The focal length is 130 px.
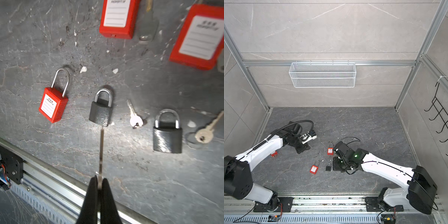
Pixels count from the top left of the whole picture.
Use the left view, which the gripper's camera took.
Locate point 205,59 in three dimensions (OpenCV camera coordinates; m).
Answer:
(0.086, -0.046, 0.128)

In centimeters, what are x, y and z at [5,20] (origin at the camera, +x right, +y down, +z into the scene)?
(-21.3, -17.1, 23.0)

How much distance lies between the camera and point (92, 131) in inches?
8.16

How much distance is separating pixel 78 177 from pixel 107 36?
0.752 ft

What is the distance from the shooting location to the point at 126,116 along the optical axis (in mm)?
183

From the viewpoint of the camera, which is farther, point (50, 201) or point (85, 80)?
point (50, 201)

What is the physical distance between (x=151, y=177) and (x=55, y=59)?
0.756ft

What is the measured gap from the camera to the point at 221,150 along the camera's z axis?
0.154 m

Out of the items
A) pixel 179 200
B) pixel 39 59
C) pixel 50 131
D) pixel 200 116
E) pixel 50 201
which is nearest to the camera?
pixel 200 116

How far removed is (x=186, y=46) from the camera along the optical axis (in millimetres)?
130

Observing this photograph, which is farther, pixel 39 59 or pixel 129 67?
pixel 39 59

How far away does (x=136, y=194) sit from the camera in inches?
7.87

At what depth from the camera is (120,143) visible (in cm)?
19.4

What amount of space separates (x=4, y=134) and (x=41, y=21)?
272 mm

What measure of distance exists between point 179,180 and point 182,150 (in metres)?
0.040

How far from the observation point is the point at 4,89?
268 millimetres

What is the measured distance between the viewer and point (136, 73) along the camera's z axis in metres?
0.168
